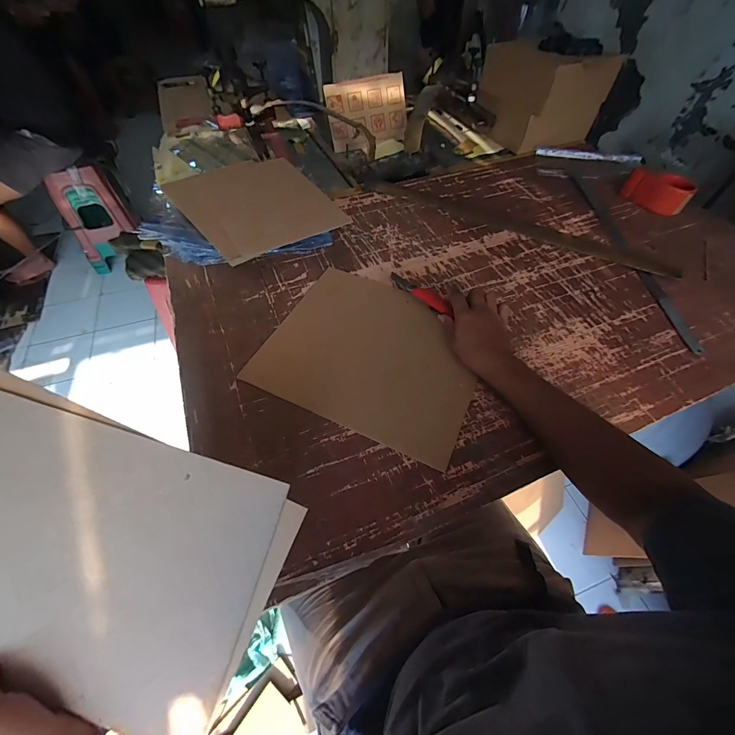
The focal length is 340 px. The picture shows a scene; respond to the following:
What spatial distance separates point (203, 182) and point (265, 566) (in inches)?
29.03

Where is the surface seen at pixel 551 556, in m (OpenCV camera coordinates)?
(0.674, 0.691, 1.248)

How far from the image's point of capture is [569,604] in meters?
0.500

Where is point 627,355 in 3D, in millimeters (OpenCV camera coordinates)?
(437, -20, 574)

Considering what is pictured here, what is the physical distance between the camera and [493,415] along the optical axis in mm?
506

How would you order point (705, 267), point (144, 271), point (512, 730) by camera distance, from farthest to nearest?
1. point (144, 271)
2. point (705, 267)
3. point (512, 730)

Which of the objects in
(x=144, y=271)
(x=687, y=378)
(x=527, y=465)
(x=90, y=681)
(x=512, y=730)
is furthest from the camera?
(x=144, y=271)

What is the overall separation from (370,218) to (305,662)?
0.862 meters

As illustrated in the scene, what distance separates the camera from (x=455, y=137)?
1.134 m

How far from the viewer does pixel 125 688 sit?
0.303 m

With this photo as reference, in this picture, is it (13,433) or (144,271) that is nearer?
(13,433)

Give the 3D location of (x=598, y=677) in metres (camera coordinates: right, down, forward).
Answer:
(0.165, 0.222, 0.243)

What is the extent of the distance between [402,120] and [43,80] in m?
1.765

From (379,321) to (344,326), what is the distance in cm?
6.5

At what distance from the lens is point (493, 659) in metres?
0.333

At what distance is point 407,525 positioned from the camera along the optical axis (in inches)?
16.51

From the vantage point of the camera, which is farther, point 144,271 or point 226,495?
point 144,271

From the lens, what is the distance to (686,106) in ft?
4.055

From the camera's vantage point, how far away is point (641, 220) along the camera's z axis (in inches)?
32.67

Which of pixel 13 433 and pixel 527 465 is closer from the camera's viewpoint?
pixel 13 433

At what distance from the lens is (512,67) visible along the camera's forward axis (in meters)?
0.964

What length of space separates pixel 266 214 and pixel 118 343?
164.6 cm

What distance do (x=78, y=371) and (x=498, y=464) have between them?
206.4 centimetres
